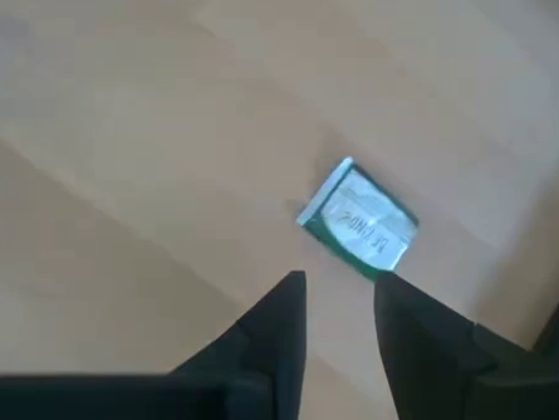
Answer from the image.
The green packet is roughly 2.0 in across.
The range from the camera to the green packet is 7.5 in.
